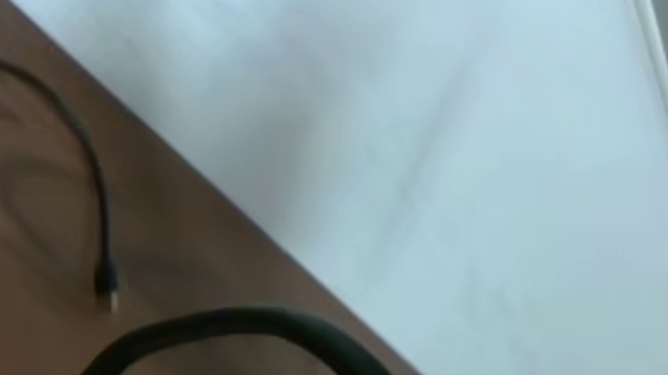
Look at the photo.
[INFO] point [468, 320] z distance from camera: 0.802 meters.
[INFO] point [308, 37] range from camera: 0.516 meters.
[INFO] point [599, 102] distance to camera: 0.519 meters.
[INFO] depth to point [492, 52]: 0.499 meters.
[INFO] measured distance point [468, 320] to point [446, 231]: 0.170 meters.
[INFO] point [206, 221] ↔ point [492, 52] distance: 0.271 meters.
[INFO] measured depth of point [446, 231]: 0.671 meters.
